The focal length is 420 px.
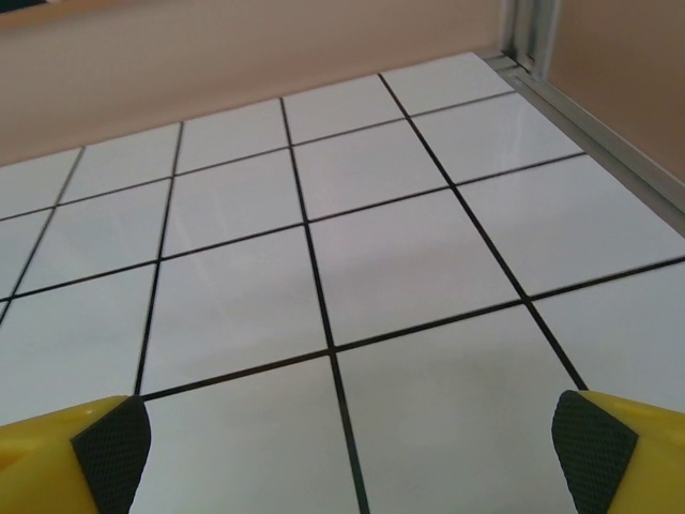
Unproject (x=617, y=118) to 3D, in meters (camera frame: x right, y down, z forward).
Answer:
(0.225, -0.117, 0.343)

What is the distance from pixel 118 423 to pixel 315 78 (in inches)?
16.60

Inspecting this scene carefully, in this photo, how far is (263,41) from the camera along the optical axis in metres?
0.42

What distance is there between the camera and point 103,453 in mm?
78

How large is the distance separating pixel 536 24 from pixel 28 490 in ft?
1.70

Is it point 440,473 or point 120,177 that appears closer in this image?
point 440,473

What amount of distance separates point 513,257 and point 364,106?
0.698ft

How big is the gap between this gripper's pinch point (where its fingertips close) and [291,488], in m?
0.10

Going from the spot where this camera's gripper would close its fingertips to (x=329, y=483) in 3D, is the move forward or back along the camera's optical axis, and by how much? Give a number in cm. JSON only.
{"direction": "forward", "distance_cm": 7.5}

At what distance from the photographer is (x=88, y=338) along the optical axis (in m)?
0.24

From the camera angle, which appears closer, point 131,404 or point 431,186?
point 131,404

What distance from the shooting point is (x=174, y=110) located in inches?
17.12

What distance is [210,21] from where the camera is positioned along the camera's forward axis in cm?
39.7

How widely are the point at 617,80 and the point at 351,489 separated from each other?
37.3 centimetres

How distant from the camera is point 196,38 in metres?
0.40

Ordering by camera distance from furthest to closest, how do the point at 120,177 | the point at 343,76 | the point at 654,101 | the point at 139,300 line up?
the point at 343,76 > the point at 120,177 > the point at 654,101 > the point at 139,300

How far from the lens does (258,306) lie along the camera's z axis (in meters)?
0.24

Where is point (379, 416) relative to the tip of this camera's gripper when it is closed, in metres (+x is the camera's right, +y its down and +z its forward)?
(0.014, 0.033, 0.091)

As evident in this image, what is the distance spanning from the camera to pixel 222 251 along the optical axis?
0.28 m

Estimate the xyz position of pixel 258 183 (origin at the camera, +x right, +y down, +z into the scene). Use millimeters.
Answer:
(-63, -59, 320)

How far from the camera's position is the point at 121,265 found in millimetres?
281

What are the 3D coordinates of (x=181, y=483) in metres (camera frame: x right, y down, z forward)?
(-0.068, 0.094, 0.177)

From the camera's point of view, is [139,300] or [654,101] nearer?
[139,300]

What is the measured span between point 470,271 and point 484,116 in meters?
0.17

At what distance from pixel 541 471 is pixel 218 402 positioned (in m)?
0.14

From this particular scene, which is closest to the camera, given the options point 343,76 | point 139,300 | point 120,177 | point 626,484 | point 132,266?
point 626,484

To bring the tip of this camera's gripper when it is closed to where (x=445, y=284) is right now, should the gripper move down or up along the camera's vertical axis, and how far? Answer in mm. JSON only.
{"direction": "up", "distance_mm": 22}
